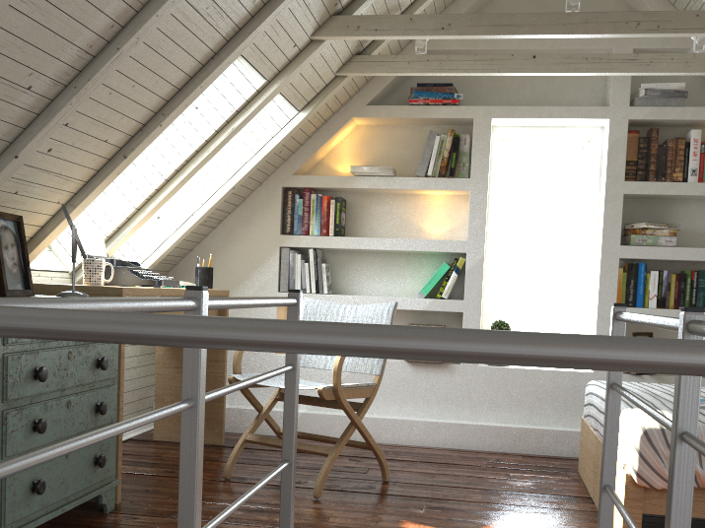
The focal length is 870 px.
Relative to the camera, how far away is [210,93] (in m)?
3.79

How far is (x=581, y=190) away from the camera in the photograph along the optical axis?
4928 mm

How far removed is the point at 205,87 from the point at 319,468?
1770mm

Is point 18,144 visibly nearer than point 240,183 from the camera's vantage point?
Yes

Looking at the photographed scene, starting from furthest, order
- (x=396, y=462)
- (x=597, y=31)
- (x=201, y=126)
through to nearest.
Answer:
(x=396, y=462)
(x=201, y=126)
(x=597, y=31)

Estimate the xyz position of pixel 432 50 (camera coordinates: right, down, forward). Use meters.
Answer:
(0.43, -1.14, 4.81)

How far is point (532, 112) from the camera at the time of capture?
469 centimetres

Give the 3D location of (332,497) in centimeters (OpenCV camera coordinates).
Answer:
(-8, 93, 338)

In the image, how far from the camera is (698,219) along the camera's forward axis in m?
4.74

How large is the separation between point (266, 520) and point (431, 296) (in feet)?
7.24

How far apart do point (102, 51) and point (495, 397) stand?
113 inches

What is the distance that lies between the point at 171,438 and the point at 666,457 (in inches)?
102

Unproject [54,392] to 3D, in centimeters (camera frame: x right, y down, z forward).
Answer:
(-91, 39, 261)

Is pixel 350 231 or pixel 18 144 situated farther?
pixel 350 231

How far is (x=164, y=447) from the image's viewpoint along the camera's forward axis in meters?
4.27

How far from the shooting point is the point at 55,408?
8.51 feet

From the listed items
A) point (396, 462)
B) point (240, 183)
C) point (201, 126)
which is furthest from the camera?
point (240, 183)

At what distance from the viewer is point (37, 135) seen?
2.66 metres

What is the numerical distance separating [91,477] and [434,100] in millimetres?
2821

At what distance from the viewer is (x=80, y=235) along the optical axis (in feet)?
12.7

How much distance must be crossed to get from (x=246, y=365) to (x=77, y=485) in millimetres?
2166

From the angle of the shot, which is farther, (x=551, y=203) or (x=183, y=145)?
(x=551, y=203)

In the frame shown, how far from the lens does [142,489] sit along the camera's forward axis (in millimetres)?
3377
